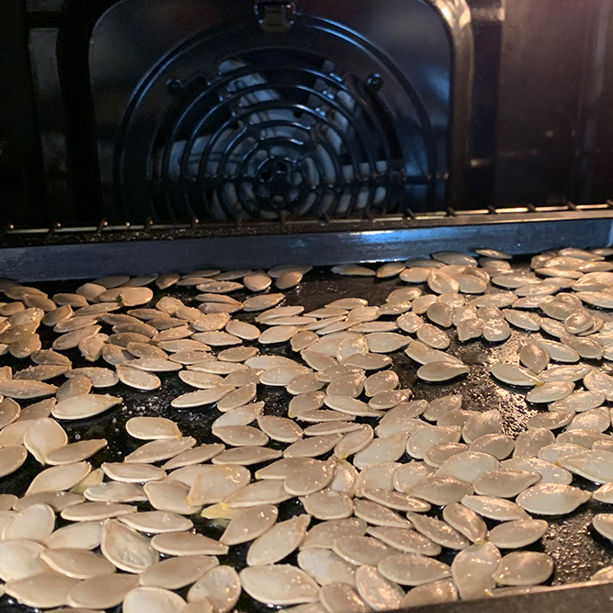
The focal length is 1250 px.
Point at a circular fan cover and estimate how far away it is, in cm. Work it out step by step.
Pixel: (274, 131)
Endpoints: (118, 140), (428, 127)
Size in the image = √((428 − 118)² + (140 − 127)²) = 310 px
Actual size ≈ 18.7 cm
Depth = focal length × actual size ÷ size in the image = 1250 × 18.7 ÷ 310 = 75.4 cm
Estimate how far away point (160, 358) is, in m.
0.617
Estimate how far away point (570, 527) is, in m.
0.517
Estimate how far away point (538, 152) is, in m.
0.786
